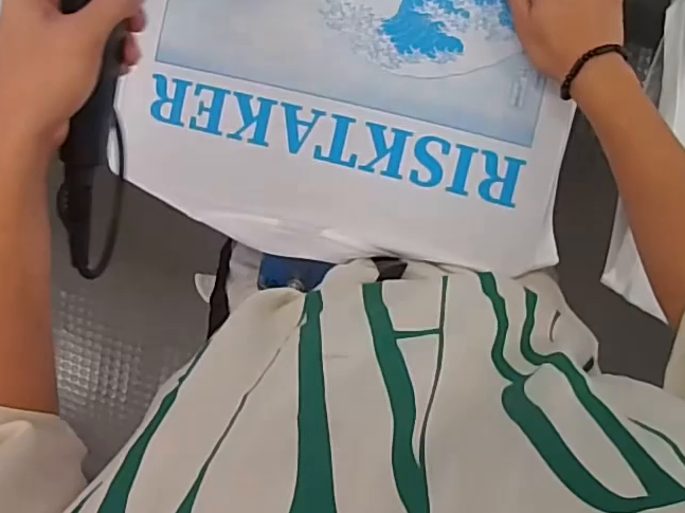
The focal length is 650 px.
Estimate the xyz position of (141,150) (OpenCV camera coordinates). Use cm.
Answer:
(-19.1, -9.9, 59.6)

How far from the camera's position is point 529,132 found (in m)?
0.55

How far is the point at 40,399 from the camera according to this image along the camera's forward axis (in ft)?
1.16

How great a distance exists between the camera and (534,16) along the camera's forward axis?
1.605ft

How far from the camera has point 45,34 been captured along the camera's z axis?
312 mm

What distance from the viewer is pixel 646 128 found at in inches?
17.21

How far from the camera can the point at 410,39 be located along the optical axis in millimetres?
542

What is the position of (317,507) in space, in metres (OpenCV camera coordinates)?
(-0.007, 0.090, 0.221)

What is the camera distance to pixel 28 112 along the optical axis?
315 millimetres

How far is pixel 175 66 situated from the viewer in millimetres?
573

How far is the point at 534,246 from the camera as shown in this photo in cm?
57.4
